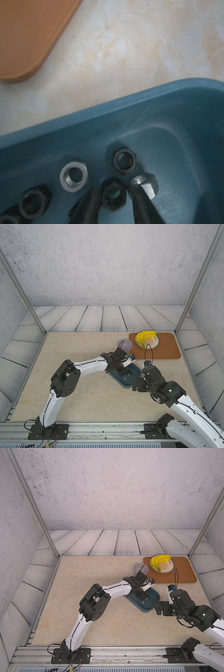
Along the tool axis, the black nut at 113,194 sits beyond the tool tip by 5 millimeters.
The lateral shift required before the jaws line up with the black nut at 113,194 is 2 millimeters right.
